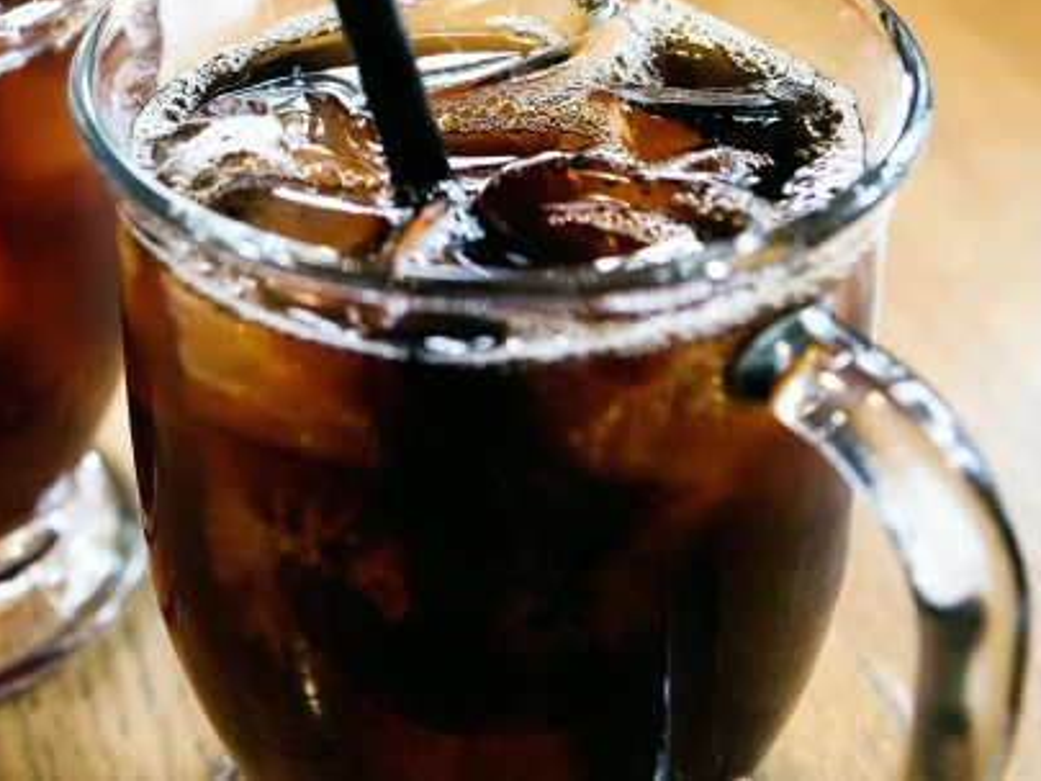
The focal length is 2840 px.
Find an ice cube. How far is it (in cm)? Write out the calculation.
Location: (605, 211)
Opposite edges: (476, 214), (769, 211)
Apparent size = √((769 - 476)² + (214 - 211)²) = 293 px
Actual size ≈ 3.4 cm
Distance = focal length × actual size / apparent size = 2840 × 3.4 / 293 = 33.0 cm
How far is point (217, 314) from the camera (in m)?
0.318
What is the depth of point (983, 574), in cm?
29.8
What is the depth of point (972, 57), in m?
0.530
